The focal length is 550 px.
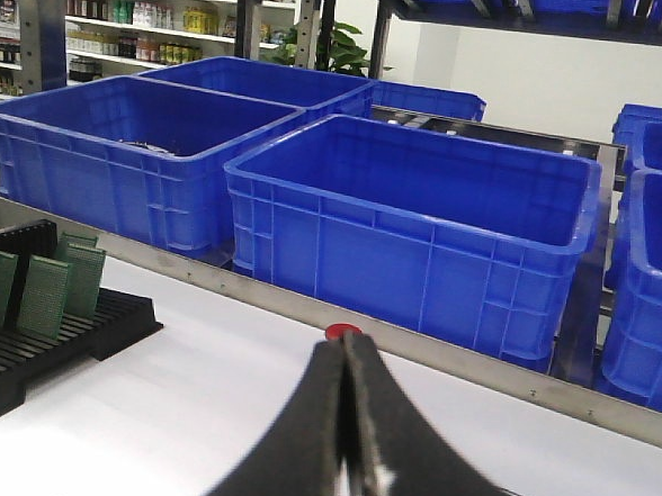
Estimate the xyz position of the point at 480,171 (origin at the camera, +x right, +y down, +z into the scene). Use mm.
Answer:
(230, -118, 850)

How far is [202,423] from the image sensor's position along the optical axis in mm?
515

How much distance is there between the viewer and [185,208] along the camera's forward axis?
0.743 metres

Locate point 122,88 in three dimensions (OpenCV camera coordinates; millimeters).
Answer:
(-417, -320, 1107)

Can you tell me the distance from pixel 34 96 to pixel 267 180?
552mm

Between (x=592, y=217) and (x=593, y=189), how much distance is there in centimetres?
9.7

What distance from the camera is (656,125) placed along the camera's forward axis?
1.021 meters

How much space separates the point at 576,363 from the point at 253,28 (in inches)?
51.62

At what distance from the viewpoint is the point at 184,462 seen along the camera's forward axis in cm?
46.9

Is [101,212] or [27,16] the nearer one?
[101,212]

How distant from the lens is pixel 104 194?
80.3 centimetres

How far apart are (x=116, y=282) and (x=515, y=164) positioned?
593 mm

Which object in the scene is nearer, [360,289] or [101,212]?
[360,289]

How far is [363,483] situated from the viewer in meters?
0.076

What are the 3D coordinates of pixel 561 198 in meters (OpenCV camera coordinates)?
(0.337, -0.073, 0.813)

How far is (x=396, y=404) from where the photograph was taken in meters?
0.086

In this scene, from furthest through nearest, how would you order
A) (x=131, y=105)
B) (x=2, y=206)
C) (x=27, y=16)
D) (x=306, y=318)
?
(x=131, y=105) → (x=27, y=16) → (x=2, y=206) → (x=306, y=318)

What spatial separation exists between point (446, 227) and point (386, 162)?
14.04 inches

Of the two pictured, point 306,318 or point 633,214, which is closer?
point 633,214

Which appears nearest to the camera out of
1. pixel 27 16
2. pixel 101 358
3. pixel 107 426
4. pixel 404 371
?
pixel 107 426

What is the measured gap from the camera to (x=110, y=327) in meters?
0.596

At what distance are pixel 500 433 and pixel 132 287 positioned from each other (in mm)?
490

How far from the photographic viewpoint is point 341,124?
0.922 metres
